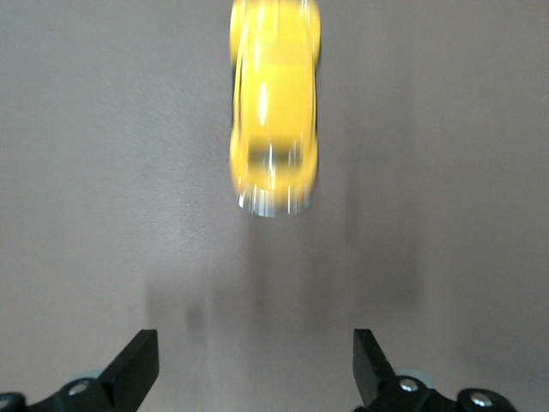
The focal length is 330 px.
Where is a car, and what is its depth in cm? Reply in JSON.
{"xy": [275, 33], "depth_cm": 15.6}
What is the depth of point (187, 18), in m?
0.182
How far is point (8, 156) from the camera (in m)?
0.179
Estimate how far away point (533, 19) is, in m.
0.195
